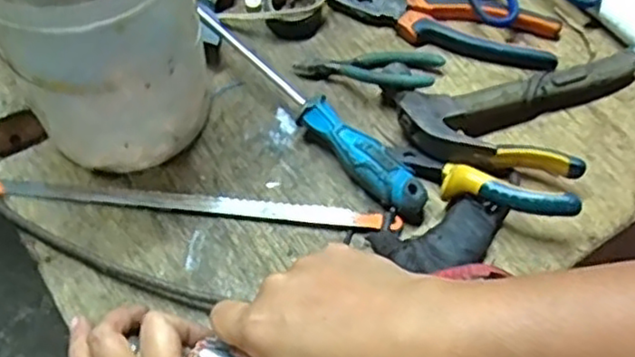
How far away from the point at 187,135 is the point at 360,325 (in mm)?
229

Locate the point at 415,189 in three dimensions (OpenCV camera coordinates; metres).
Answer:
(0.068, 0.008, 0.486)

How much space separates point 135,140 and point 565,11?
0.373 meters

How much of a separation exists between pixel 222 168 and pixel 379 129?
124 millimetres

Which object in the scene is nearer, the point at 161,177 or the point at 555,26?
the point at 161,177

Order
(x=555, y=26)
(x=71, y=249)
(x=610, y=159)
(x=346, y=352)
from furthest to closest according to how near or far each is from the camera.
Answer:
(x=555, y=26)
(x=610, y=159)
(x=71, y=249)
(x=346, y=352)

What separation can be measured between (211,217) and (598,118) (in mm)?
308

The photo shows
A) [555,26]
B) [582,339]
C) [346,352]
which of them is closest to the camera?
[582,339]

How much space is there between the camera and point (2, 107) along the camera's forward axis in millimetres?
499

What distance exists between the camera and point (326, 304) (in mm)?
364

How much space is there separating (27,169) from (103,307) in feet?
0.409

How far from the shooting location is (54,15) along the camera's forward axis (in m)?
0.373

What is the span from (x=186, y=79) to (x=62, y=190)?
0.395 feet

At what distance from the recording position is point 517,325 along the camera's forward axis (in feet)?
1.055

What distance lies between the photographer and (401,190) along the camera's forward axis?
1.592 ft

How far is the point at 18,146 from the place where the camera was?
1.706 ft

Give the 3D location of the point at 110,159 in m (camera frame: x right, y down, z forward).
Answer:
(-0.149, -0.014, 0.505)

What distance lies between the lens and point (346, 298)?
361mm

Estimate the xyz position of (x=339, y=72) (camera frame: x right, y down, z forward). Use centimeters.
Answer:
(1.7, -8.4, 55.3)

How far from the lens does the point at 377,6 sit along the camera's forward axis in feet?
1.914

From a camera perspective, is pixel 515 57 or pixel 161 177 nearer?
pixel 161 177

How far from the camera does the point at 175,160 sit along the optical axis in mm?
524

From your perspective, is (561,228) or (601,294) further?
(561,228)
